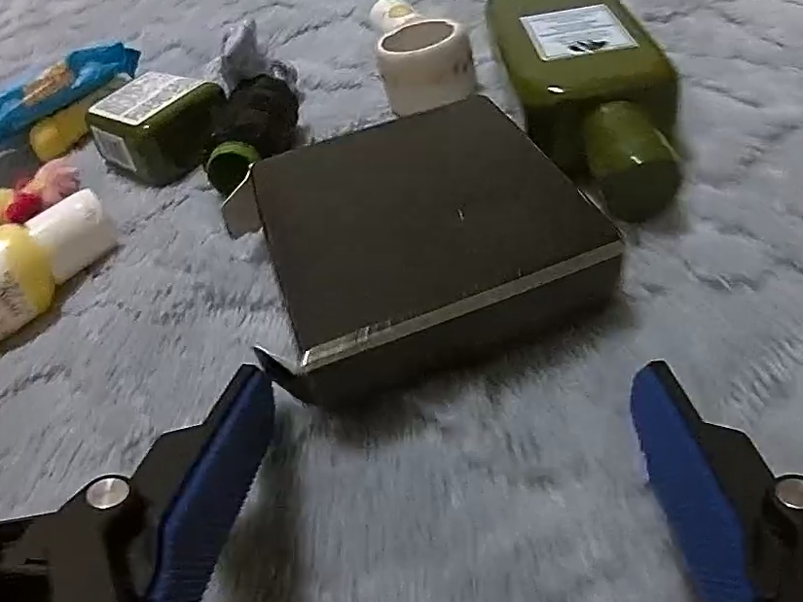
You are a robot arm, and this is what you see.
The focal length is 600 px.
- Mirror the photo across its vertical centre line. From the large green bottle at column 585, row 69, which way is the small white cup at column 424, row 61 now, left or right?
= right
- If the large green bottle at column 585, row 69 and the small white cup at column 424, row 61 are sorted by x with reverse=True, which ends up last, the small white cup at column 424, row 61 or the large green bottle at column 585, row 69?
= the small white cup
